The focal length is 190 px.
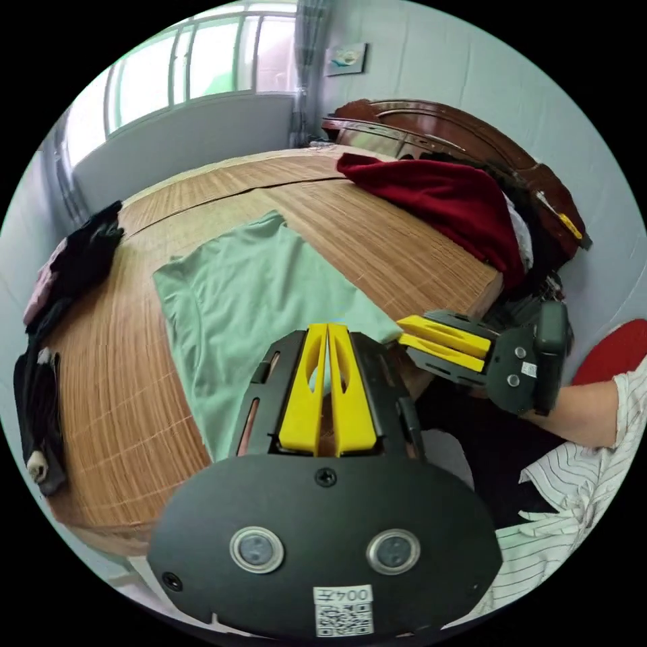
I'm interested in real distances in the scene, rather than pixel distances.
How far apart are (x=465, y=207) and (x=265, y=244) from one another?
0.709 meters

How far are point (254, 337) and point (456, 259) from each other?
0.628m

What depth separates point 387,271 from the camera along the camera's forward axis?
1.367ft

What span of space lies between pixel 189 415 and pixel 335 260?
407mm

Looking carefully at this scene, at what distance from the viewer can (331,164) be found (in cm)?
100.7

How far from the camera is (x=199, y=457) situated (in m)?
0.187

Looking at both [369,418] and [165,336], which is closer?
[369,418]

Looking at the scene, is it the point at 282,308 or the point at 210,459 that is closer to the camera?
the point at 210,459

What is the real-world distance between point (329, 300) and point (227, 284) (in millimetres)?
197

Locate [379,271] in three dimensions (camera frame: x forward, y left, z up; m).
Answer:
(0.413, -0.123, 0.134)

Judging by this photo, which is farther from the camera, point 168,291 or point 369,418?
point 168,291

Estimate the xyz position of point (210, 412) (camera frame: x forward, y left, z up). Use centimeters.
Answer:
(21.0, 15.1, -10.9)

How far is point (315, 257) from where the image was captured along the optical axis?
0.402 metres

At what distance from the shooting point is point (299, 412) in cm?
7.1

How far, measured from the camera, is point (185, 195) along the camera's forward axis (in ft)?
2.112

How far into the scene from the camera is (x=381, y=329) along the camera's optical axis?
31.0 cm

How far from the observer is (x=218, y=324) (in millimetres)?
272

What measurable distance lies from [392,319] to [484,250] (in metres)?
0.570

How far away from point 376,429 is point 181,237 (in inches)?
26.35

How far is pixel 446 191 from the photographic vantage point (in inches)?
20.01

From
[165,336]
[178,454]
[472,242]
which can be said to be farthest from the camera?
[472,242]

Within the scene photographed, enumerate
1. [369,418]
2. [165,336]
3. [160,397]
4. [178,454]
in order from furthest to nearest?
[165,336]
[160,397]
[178,454]
[369,418]

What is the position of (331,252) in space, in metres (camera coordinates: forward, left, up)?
(0.433, -0.015, 0.185)
